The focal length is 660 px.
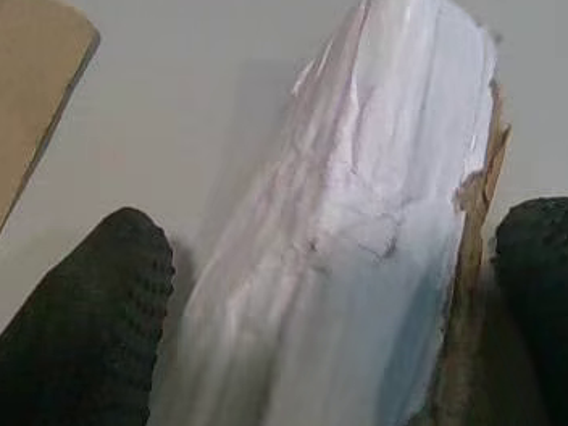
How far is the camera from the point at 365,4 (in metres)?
0.116

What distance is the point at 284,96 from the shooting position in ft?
0.422

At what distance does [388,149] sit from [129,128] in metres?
0.060

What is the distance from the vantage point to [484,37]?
11.7cm

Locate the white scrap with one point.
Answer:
[362,221]

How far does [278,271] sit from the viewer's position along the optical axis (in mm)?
88

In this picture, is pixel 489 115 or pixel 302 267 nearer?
pixel 302 267

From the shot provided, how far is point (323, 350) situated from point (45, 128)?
0.268ft

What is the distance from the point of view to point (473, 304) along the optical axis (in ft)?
0.309

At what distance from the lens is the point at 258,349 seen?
0.273ft

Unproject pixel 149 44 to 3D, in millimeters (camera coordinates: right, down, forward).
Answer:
(-31, -38, 148)

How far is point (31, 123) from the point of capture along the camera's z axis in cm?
13.3

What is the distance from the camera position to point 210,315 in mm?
91

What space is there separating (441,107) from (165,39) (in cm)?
7.2

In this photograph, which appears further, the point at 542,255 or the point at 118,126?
the point at 118,126

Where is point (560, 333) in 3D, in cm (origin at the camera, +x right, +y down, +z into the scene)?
(3.3, 1.4, 7.8)

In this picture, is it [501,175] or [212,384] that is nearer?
[212,384]
